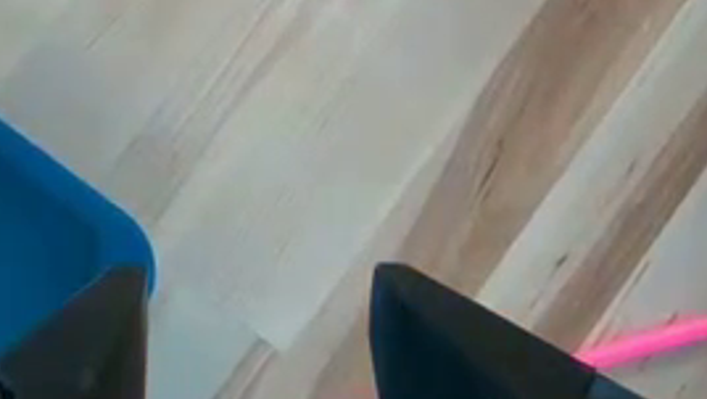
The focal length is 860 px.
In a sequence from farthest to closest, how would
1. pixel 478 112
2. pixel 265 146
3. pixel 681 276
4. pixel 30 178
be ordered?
pixel 681 276 > pixel 478 112 > pixel 265 146 > pixel 30 178

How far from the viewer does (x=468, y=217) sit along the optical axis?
0.325 metres

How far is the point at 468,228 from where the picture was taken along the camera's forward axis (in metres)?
0.326

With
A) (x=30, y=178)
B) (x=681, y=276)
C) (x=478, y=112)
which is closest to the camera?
(x=30, y=178)

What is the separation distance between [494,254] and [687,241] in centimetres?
7.7

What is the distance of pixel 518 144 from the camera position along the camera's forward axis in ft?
1.084

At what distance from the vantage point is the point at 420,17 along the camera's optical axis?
31.8 cm

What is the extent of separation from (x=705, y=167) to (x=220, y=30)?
0.193 m

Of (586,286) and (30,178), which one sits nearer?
(30,178)

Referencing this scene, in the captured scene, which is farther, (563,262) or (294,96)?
(563,262)

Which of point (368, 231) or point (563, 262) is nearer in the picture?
point (368, 231)

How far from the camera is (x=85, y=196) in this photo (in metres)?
0.233

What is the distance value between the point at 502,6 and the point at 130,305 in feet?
0.863

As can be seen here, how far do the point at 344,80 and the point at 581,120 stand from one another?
92 millimetres

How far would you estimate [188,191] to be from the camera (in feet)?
0.967

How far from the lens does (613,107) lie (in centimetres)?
34.1

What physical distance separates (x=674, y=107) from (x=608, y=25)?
0.133ft

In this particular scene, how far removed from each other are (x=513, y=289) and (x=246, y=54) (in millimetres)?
130

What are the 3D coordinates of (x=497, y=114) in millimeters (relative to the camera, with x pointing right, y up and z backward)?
(51, 31, -328)

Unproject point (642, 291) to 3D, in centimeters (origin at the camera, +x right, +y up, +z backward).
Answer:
(10.6, -3.4, -34.7)

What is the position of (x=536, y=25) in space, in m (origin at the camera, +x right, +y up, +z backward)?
(0.066, 0.065, -0.331)

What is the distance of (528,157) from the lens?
33.2 cm

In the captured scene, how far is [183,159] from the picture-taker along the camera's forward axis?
294 millimetres
